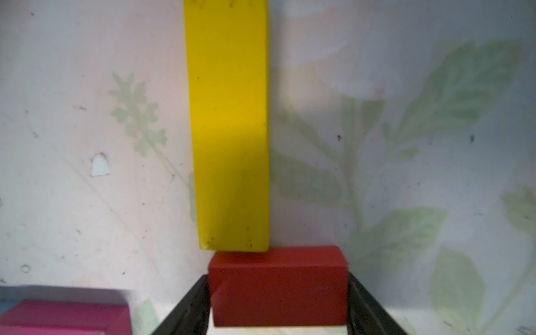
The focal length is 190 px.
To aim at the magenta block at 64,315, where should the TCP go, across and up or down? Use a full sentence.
Aiming the tool tip at the magenta block at 64,315 without moving forward requires 108 mm left and 18 mm down.
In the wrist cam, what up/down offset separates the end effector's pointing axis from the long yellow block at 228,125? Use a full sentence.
Looking through the wrist camera, the vertical separation between the gripper's forward line and the long yellow block at 228,125 is 70 mm up.
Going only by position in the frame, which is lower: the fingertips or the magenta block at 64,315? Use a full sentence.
In the frame, the magenta block at 64,315 appears lower than the fingertips.
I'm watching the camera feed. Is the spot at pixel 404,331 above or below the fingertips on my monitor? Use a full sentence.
The spot at pixel 404,331 appears below the fingertips in the photo.
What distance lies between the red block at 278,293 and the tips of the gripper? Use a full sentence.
The gap between the jaw tips and the red block at 278,293 is about 18 mm.
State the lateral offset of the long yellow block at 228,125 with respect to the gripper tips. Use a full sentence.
To line the gripper up with the long yellow block at 228,125, it needs to move 16 mm left.
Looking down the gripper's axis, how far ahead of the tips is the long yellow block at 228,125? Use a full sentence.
The along-axis distance from the fingertips to the long yellow block at 228,125 works out to 10 mm.
